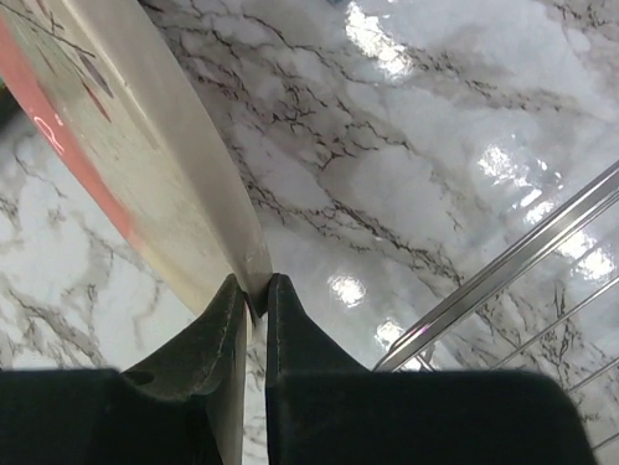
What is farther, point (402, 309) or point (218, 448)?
point (402, 309)

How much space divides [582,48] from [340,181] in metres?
0.136

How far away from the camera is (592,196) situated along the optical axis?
0.820 feet

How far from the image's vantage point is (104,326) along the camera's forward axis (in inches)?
13.73

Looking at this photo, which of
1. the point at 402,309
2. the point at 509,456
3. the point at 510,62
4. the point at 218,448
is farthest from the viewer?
the point at 402,309

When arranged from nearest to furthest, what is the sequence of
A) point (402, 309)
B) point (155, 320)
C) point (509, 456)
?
1. point (509, 456)
2. point (402, 309)
3. point (155, 320)

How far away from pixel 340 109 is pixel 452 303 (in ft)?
0.411

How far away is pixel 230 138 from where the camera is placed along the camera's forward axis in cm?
29.7

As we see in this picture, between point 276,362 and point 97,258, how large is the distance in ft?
0.971

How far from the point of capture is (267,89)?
28.5cm

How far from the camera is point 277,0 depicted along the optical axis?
275 mm

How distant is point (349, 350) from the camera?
301 millimetres

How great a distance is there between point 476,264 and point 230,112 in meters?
0.168

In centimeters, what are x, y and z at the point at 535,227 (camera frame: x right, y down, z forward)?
(11.8, -0.3, 26.1)

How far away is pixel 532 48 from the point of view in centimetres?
24.6

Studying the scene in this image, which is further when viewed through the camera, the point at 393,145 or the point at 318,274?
the point at 318,274

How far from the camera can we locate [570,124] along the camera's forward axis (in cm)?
24.8

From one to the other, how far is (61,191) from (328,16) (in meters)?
0.221

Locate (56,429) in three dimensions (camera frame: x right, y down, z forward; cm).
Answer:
(-1.7, 1.3, 3.1)

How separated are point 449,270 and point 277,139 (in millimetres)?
124

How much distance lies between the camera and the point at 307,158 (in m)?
0.286

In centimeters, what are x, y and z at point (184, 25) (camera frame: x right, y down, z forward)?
(-7.7, -12.8, 29.2)

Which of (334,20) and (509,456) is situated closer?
(509,456)
